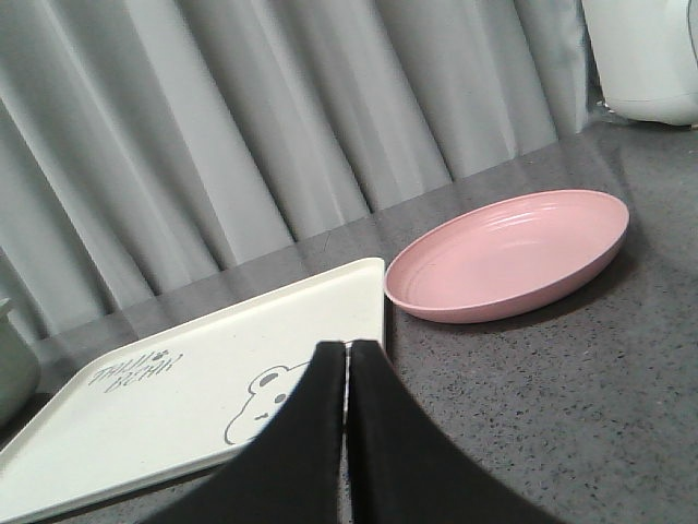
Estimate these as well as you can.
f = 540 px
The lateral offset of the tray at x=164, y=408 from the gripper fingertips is 16 cm left.
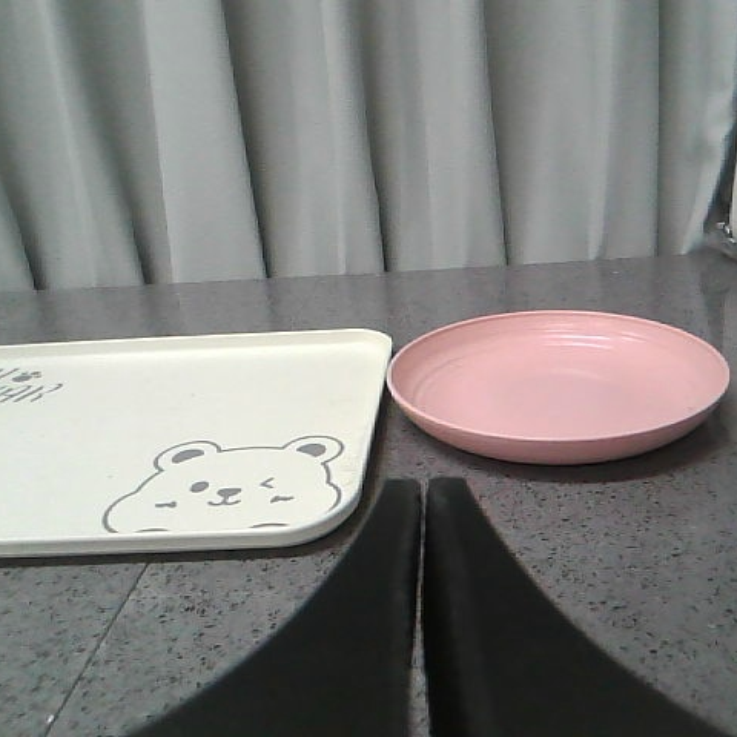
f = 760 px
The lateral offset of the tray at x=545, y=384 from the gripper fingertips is 8 cm right.
